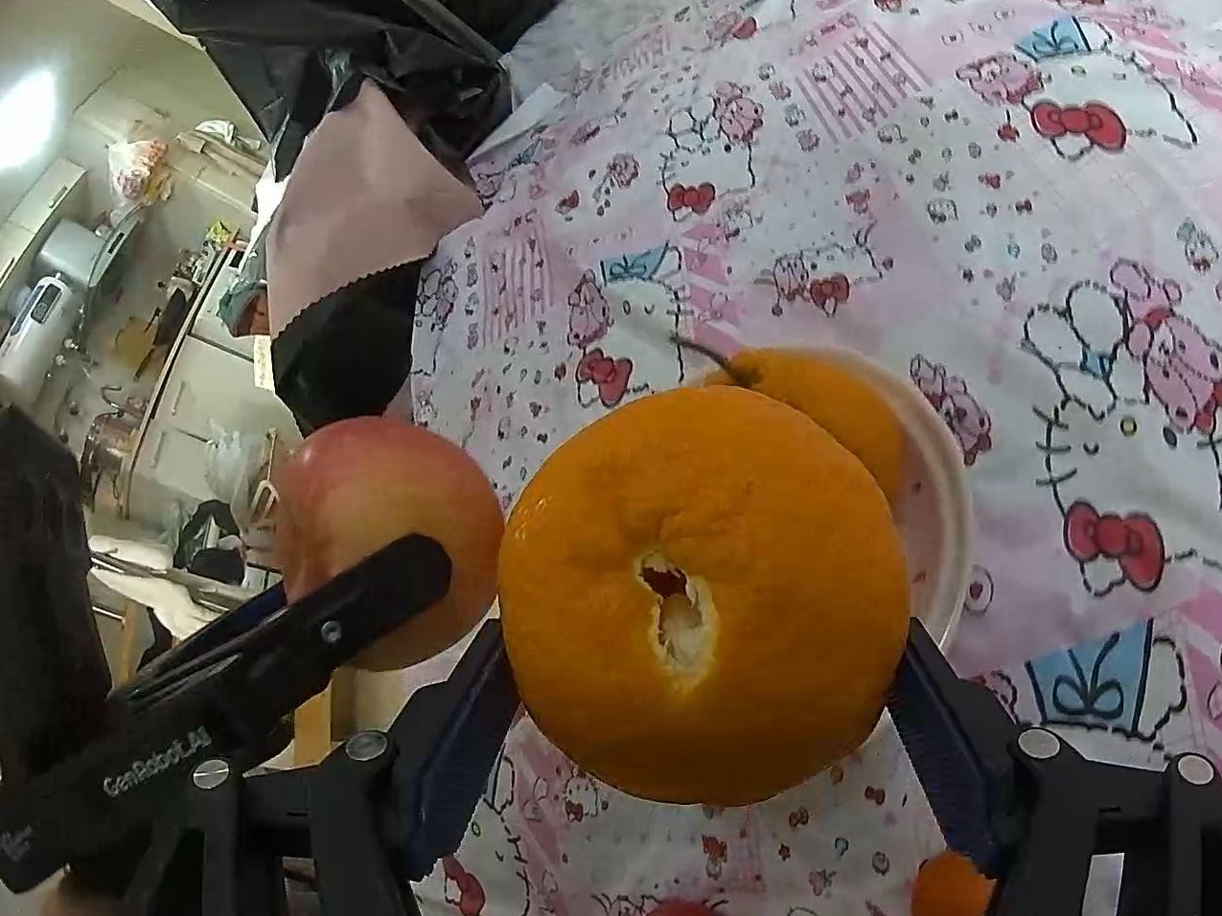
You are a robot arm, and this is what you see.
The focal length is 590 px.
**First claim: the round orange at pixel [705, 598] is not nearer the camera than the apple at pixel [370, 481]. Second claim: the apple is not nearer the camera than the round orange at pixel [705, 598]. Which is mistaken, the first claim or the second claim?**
the first claim

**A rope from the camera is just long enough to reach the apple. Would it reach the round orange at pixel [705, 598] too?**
yes

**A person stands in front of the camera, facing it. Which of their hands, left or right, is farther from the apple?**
left

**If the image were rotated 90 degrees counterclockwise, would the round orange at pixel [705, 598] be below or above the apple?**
above

